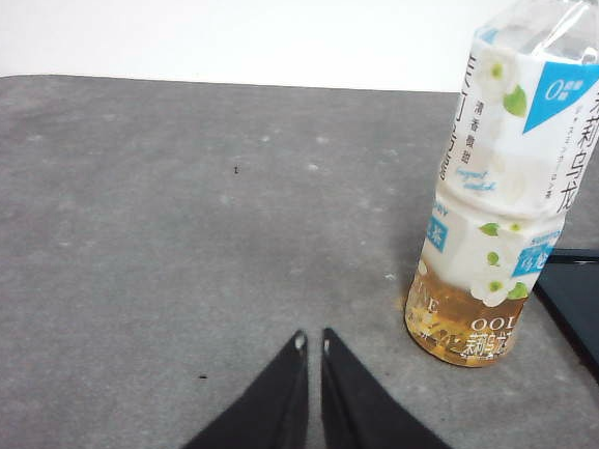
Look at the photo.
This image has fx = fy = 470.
sensor-to-pale bottle seen at x=513, y=178 distance	18.9 centimetres
the point at x=293, y=413 distance from lens	8.8 centimetres
direct distance the point at x=89, y=412–the point at x=447, y=119	53.9 centimetres
distance from camera to the point at x=89, y=412	23.4 centimetres
the point at x=450, y=273 compared to the point at x=141, y=231, nearer	the point at x=450, y=273
lens-to-point at x=447, y=119 distance	62.0 centimetres
camera depth of the point at x=423, y=309	26.4 centimetres
est. distance the point at x=423, y=309 to the pale bottle seen at x=513, y=178	10.2 centimetres
